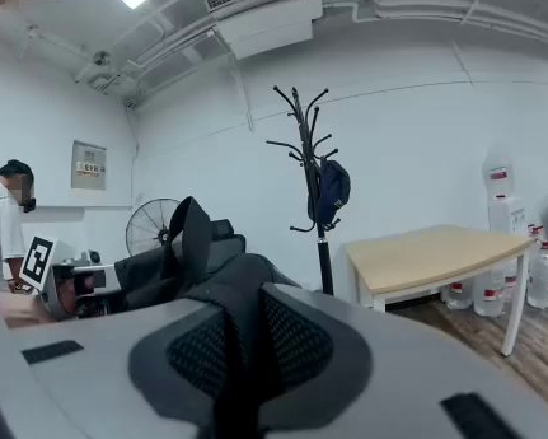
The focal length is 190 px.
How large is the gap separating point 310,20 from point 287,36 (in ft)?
0.961

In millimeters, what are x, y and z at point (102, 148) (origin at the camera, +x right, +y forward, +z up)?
(-2202, 1805, 858)

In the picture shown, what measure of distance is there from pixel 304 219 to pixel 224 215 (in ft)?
2.788

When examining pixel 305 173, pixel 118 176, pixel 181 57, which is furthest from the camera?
pixel 118 176

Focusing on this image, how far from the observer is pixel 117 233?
6.664 feet

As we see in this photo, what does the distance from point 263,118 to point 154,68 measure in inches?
64.04

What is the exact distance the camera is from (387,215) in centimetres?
168.3

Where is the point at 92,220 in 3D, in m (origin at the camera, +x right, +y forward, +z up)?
(-2.112, 1.706, -0.081)

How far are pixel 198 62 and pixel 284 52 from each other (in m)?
1.167

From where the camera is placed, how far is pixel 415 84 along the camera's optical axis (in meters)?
1.529

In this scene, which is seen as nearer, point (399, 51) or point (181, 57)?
point (399, 51)

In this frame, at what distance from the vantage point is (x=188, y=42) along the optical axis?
1.507 meters

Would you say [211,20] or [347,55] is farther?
[347,55]

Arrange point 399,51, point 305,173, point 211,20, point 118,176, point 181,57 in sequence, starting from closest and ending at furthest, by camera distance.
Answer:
1. point 305,173
2. point 211,20
3. point 399,51
4. point 181,57
5. point 118,176

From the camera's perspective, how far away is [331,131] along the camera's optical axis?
1761 mm

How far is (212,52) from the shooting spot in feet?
6.121

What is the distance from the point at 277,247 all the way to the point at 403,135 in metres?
1.688

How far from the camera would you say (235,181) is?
1.987m

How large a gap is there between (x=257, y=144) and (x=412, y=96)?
177.6 cm

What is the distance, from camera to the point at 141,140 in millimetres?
2284

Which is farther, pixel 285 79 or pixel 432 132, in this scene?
pixel 285 79

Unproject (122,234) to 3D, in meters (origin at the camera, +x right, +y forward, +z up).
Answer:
(-1.969, 2.102, -0.253)

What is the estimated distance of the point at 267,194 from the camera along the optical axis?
1.916 meters
